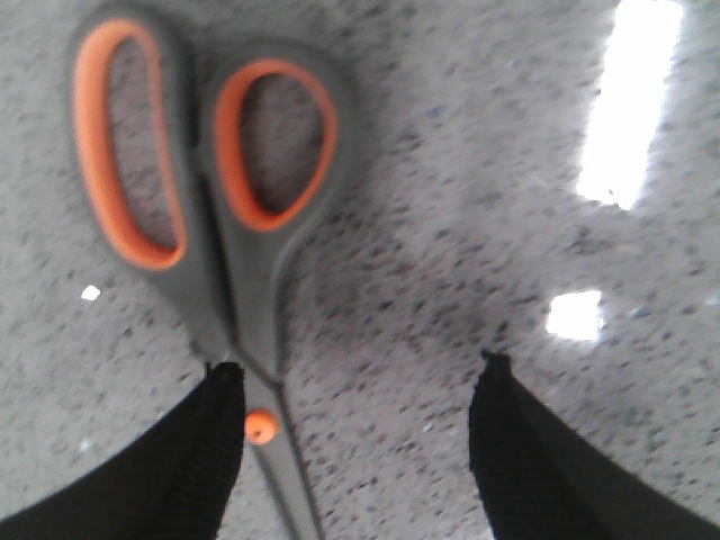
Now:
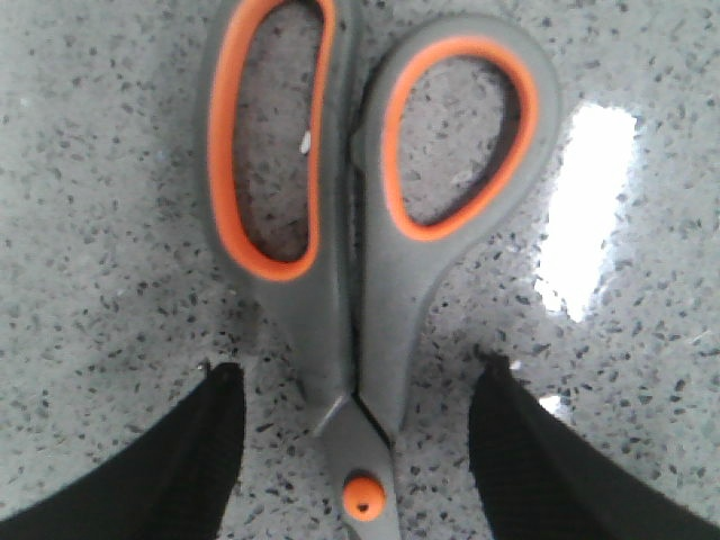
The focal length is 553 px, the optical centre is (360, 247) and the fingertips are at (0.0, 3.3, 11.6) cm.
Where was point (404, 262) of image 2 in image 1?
[255, 248]
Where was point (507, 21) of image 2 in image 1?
[306, 41]
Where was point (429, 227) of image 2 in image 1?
[273, 217]
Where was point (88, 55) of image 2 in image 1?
out of view
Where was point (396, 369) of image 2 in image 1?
[266, 330]
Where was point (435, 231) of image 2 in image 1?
[277, 220]
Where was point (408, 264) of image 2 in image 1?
[259, 249]
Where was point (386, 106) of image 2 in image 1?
[214, 123]
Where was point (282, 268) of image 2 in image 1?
[164, 258]
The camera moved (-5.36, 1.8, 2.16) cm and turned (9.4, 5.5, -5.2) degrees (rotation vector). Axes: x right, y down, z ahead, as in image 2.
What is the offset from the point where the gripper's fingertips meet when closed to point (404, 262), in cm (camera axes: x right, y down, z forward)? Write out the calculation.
Same point in image 1: (255, 248)
Lens distortion: small
With the camera's turn undone = (255, 248) rotated by (-9.4, -5.5, 5.2) degrees = (193, 328)
Parallax in x = 193 - 404 = -211 px
Pixels from centre = 193 - 360 = -167 px
Depth = (focal length * move right - pixels from centre * move ahead) / parallax = (553 * (-5.36) - (-167) * 2.16) / (-211) = (-2964.08 - (-360.72)) / (-211) = -2603.36 / (-211) = 12.3 cm
Right of the camera = (x - centre x) * depth / focal length = (404 - 360) * 12.3 / 553 = 1.0 cm
Down from the camera = (y - centre y) * depth / focal length = (262 - 247) * 12.3 / 553 = 0.3 cm
Offset = (right, down, depth) - fingertips = (1.0, 0.3, 12.3) - (0.0, 3.3, 11.6) = (1.0, -3.0, 0.7) cm
Between the fingers? no
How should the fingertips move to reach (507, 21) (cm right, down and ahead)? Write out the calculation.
Same point in image 1: (306, 41)
Lens distortion: small
With the camera's turn undone = (306, 41) rotated by (-9.4, -5.5, 5.2) degrees = (270, 131)
Parallax in x = 270 - 507 = -237 px
Pixels from centre = 270 - 360 = -90 px
Depth = (focal length * move right - pixels from centre * move ahead) / parallax = (553 * (-5.36) - (-90) * 2.16) / (-237) = (-2964.08 - (-194.4)) / (-237) = -2769.68 / (-237) = 11.7 cm
Right of the camera = (x - centre x) * depth / focal length = (507 - 360) * 11.7 / 553 = 3.1 cm
Down from the camera = (y - centre y) * depth / focal length = (21 - 247) * 11.7 / 553 = -4.8 cm
Offset = (right, down, depth) - fingertips = (3.1, -4.8, 11.7) - (0.0, 3.3, 11.6) = (3.1, -8.1, 0.1) cm
Between the fingers? no
